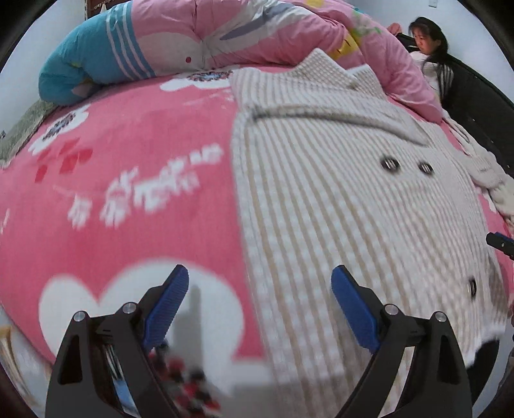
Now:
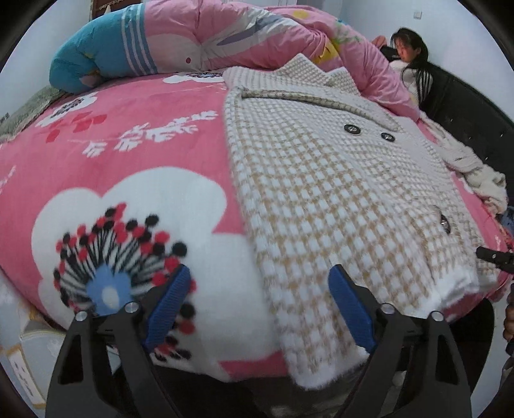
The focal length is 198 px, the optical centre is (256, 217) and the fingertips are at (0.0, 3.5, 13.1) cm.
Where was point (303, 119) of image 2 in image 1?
[333, 155]
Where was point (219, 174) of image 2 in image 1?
[231, 271]
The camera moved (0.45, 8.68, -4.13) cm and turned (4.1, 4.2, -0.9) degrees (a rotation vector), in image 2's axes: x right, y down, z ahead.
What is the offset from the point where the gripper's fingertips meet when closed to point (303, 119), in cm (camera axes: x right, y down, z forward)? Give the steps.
Same point in image 1: (333, 155)
Lens distortion: too large to triangulate
Estimated depth ≈ 24.6 cm
Right of the camera ≈ 6.5 cm
Down from the camera ≈ -13.7 cm
From the fingertips = (right, down, depth) − fingertips = (6.5, -13.7, 24.6) − (0.0, 3.5, 13.1) = (6.5, -17.2, 11.5) cm
Is that point where the fingertips would close? no
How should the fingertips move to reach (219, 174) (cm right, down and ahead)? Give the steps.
Same point in image 1: (231, 271)
Lens distortion: small
Without the rotation = (231, 271) rotated by (-4.1, -4.2, 0.9) degrees = (214, 287)
Disparity in y = 287 − 174 = 113 px
Pixels from centre = 287 − 217 = 70 px
Depth = (focal length × move down − pixels from centre × move ahead) / disparity = (198 × 8.68 − 70 × (-4.13)) / 113 = (1718.64 − (-289.1)) / 113 = 2007.74 / 113 = 17.8 cm
Right of the camera ≈ -3.5 cm
Down from the camera ≈ -4.0 cm
From the fingertips = (right, down, depth) − fingertips = (-3.5, -4.0, 17.8) − (0.0, 3.5, 13.1) = (-3.5, -7.5, 4.7) cm
Is that point where the fingertips would close? no
